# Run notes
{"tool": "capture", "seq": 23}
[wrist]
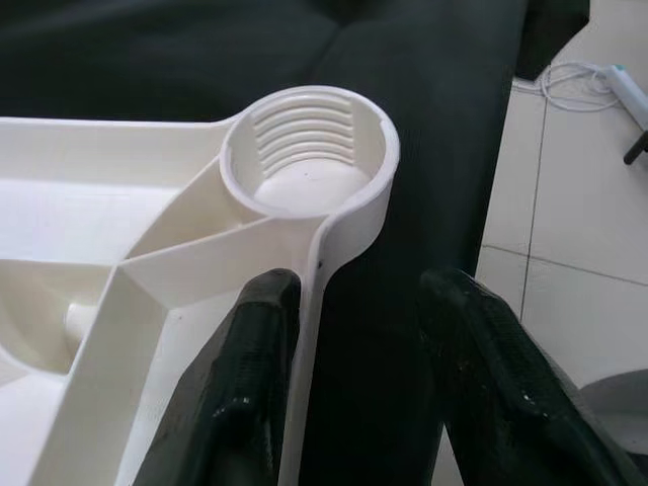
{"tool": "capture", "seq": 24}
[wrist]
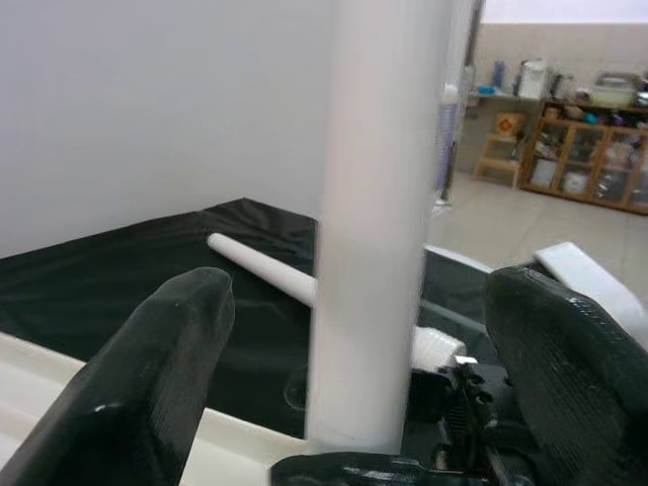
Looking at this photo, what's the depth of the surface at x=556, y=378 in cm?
7.4
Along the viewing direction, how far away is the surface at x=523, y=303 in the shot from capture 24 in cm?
8.4
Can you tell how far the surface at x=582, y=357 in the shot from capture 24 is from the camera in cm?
6.7
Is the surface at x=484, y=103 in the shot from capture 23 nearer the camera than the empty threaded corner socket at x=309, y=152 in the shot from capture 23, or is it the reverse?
empty threaded corner socket at x=309, y=152 in the shot from capture 23
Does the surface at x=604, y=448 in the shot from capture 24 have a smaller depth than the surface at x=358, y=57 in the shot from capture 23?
yep
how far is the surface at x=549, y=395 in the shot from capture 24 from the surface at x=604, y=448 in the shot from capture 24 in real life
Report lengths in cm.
1.4
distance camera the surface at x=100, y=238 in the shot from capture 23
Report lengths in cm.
16.4
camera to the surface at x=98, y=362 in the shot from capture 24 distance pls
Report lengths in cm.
6.3
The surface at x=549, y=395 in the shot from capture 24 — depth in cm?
7.6
